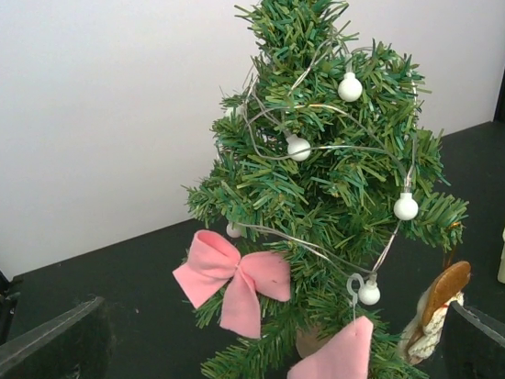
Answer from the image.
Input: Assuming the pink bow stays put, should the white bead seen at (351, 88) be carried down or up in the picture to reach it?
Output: down
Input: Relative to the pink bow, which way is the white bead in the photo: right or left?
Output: right
